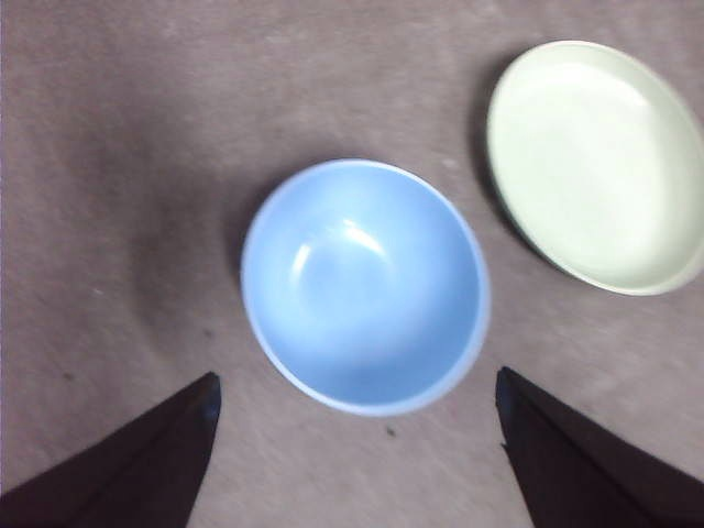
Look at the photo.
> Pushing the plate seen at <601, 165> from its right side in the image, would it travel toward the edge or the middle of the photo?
the middle
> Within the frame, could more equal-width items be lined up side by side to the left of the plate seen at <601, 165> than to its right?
yes
